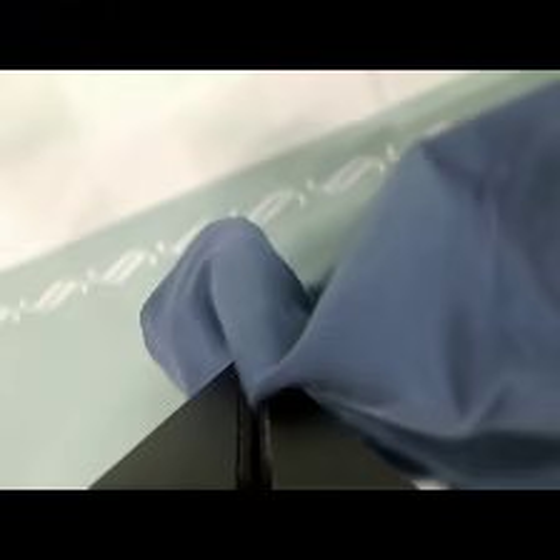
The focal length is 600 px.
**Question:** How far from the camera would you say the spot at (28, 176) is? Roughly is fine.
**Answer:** 26 cm.

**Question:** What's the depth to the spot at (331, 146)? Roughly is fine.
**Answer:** 25 cm.

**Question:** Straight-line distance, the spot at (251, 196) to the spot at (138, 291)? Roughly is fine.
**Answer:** 7 cm.

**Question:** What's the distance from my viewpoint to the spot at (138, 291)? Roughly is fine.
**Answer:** 27 cm.

